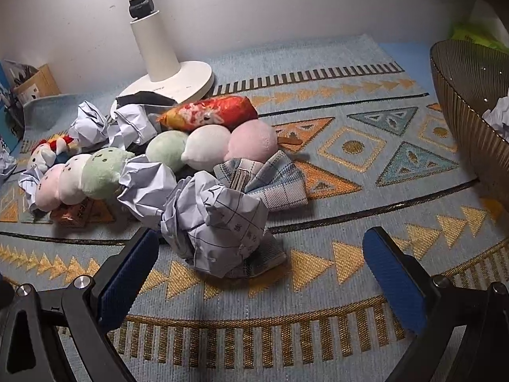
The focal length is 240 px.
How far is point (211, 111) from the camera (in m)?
0.200
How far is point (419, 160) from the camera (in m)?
0.170
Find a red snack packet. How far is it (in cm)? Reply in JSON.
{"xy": [228, 111], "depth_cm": 19.7}
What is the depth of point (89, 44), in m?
0.329
